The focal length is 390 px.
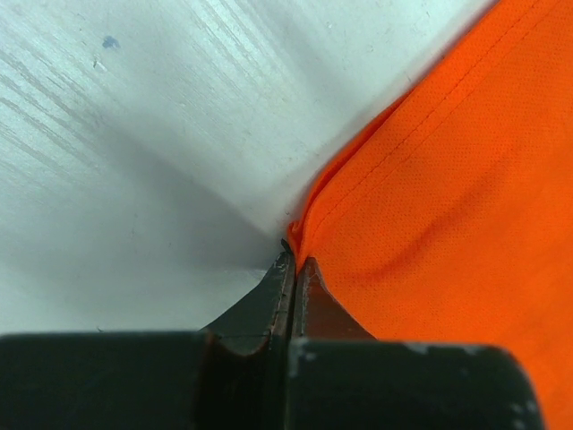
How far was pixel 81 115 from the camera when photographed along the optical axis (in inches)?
4.38

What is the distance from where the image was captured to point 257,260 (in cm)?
14.8

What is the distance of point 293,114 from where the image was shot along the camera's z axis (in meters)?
0.129

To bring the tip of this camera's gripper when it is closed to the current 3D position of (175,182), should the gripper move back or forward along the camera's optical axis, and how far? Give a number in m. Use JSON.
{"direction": "back", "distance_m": 0.022}

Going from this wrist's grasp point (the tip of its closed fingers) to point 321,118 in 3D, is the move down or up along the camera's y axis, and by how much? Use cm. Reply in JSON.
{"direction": "up", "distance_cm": 5.2}

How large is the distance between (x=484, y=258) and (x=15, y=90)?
7.55 inches

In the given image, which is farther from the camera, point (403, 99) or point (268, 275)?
point (403, 99)

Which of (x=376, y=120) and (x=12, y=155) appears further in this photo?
(x=376, y=120)

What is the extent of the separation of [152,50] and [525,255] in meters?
0.193

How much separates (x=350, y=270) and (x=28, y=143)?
0.384 feet

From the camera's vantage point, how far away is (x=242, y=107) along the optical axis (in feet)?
0.406

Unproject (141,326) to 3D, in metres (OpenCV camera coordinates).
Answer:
(-0.053, 0.041, 0.144)

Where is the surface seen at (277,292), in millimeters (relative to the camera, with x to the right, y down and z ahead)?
(-2, 20, 103)

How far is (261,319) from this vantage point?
0.085 meters

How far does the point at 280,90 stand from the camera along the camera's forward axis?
0.410 ft

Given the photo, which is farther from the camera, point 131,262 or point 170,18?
point 131,262

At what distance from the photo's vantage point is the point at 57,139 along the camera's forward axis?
112 millimetres

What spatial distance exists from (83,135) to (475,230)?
0.523 ft

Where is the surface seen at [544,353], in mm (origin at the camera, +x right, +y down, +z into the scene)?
(166, 89, 234)

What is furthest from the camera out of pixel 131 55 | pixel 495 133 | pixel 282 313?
pixel 495 133

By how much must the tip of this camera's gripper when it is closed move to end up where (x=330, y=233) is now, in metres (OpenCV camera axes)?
(0.013, -0.012, 0.003)

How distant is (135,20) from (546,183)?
0.600 feet

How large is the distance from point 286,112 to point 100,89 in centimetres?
5.5

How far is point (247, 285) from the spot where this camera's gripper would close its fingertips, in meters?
0.022

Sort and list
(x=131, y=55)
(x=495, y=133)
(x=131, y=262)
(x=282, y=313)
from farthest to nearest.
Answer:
1. (x=495, y=133)
2. (x=131, y=262)
3. (x=131, y=55)
4. (x=282, y=313)

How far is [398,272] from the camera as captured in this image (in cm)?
16.8

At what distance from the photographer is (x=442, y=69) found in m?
0.139
